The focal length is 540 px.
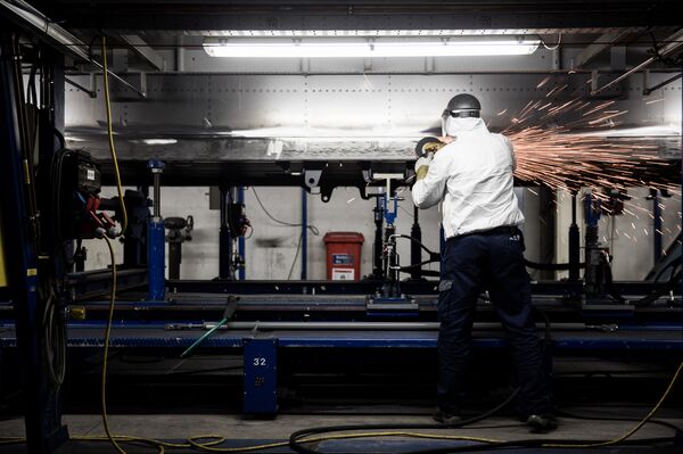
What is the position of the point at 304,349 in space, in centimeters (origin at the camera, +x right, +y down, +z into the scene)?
(-28, 93, 411)

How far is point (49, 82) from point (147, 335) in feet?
6.05

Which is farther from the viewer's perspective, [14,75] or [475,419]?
[475,419]

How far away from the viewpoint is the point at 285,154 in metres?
4.69

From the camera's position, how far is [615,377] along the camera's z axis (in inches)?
196

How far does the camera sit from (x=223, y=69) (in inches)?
201

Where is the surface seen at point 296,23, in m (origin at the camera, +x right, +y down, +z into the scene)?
(-0.23, -1.06, 2.82)

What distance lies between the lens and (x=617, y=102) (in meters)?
4.91

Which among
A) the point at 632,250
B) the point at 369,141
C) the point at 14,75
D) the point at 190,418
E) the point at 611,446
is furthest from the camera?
the point at 632,250

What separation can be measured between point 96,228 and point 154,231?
1.61 meters

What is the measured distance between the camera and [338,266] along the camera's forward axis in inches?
341

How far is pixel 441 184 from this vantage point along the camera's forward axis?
354cm

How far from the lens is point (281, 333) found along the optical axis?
3945 mm

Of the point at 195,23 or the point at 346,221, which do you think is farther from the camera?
the point at 346,221

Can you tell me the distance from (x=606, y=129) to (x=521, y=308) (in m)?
2.32

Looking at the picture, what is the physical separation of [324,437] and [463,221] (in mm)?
1597

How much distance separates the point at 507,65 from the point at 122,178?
13.9 ft

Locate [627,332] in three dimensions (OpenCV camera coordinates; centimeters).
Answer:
(212, 79, 404)

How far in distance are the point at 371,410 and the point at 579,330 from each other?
5.51 feet

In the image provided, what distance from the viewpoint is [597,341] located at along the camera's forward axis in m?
3.74

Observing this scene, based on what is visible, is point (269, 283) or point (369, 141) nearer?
point (369, 141)

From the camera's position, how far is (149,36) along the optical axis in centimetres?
489

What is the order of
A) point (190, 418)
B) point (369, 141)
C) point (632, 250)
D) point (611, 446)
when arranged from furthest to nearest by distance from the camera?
1. point (632, 250)
2. point (369, 141)
3. point (190, 418)
4. point (611, 446)
